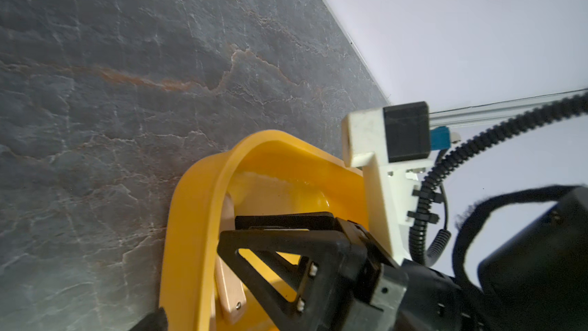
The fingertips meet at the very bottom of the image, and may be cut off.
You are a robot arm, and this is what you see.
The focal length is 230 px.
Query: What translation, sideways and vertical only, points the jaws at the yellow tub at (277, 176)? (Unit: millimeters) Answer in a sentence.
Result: Relative to where the gripper currently aims, the yellow tub at (277, 176) lies 6 mm to the right and 0 mm up.
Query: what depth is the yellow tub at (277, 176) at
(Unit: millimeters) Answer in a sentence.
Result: Relative to the camera, the yellow tub at (277, 176) sits at a depth of 226 mm.
